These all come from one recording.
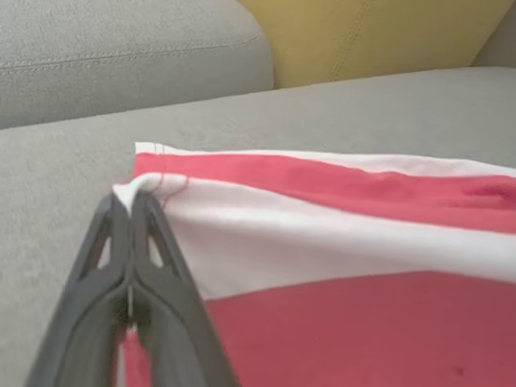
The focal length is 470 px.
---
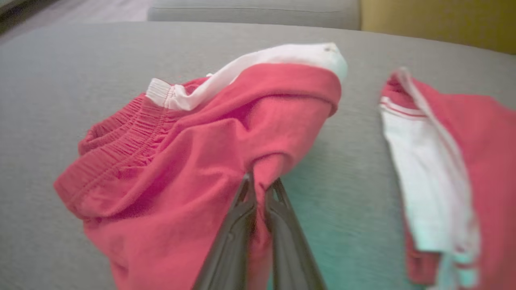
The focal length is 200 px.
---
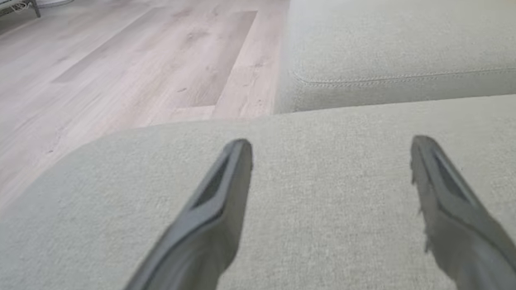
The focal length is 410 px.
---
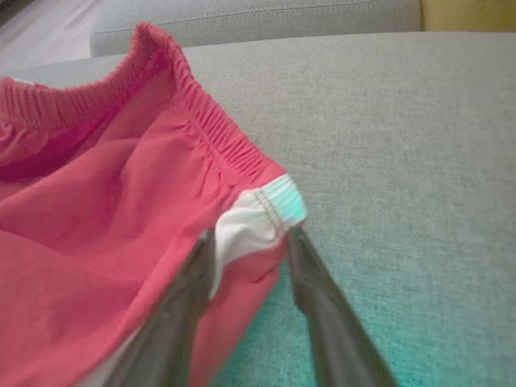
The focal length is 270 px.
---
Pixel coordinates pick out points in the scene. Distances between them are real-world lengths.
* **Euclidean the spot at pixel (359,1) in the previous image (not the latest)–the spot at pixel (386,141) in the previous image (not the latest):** 59 centimetres.
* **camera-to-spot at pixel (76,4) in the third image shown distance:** 310 centimetres.
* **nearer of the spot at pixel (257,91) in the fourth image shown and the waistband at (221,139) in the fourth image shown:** The waistband at (221,139) in the fourth image shown.
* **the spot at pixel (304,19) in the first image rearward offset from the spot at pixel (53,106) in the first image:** 20 centimetres.
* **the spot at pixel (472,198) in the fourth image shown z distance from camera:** 12 centimetres.
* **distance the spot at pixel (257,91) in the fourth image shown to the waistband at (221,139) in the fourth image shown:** 7 centimetres.
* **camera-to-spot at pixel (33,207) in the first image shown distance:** 23 centimetres.
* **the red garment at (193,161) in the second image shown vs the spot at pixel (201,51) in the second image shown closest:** The red garment at (193,161) in the second image shown.
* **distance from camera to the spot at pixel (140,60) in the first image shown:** 46 centimetres.
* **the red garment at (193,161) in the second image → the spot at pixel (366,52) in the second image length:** 27 centimetres.
